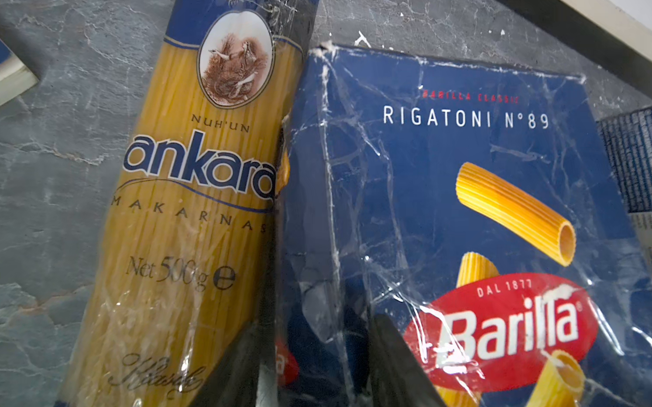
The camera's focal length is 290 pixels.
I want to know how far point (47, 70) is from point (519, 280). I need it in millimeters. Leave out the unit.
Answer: 236
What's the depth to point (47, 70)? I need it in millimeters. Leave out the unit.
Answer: 140
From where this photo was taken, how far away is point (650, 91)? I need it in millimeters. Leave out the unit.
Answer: 334
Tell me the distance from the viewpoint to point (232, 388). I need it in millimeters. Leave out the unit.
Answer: 70
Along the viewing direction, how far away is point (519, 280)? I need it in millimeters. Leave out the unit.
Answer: 115
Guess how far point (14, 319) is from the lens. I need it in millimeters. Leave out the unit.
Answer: 127
